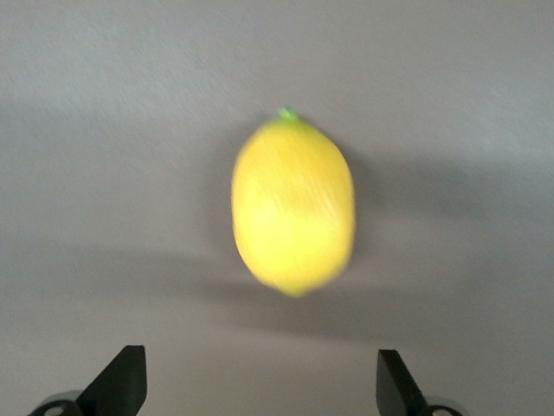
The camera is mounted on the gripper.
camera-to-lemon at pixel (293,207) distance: 172 mm
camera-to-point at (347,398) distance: 257 mm
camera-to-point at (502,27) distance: 211 mm
